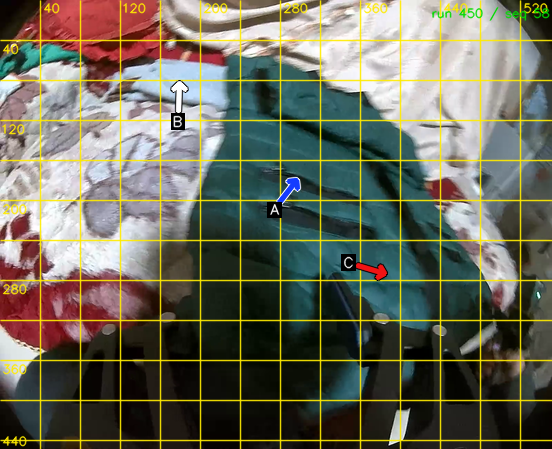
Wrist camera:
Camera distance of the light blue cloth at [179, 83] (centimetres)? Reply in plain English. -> The distance between the lens and the light blue cloth at [179, 83] is 26.2 centimeters.
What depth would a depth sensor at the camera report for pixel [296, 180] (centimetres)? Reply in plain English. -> The depth of pixel [296, 180] is 18.2 centimeters.
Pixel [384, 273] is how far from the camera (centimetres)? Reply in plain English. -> The camera sees pixel [384, 273] at a depth of 14.9 centimeters.
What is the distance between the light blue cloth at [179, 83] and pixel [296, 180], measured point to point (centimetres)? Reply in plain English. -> In the real scene, the light blue cloth at [179, 83] and pixel [296, 180] are separated by 26.9 centimeters, point to point.
